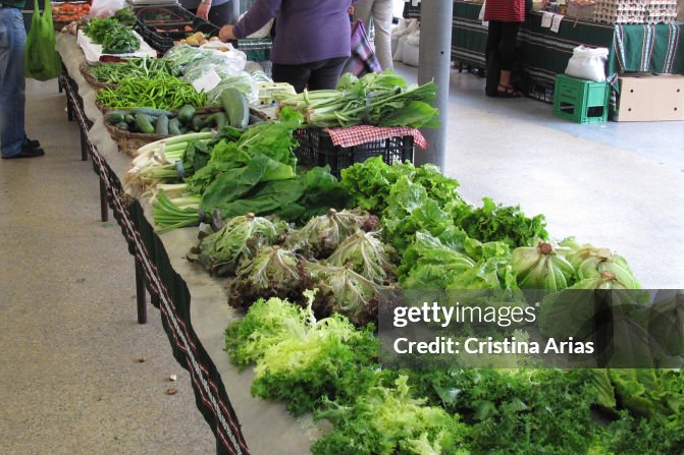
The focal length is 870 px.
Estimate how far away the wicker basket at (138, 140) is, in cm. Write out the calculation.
Edges: (104, 123), (164, 138)
Real size: about 26.9 cm
Size in pixels = sqrt((164 - 104)^2 + (138 - 123)^2) = 62 px
Distance from the camera = focal length * real size / size in pixels = 870 * 26.9 / 62 = 377.5 cm
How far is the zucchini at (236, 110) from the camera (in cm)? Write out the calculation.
Edges: (228, 87), (243, 128)
Real size: about 18.7 cm
Size in pixels = sqrt((243 - 228)^2 + (128 - 87)^2) = 44 px
Distance from the camera = focal length * real size / size in pixels = 870 * 18.7 / 44 = 369.8 cm
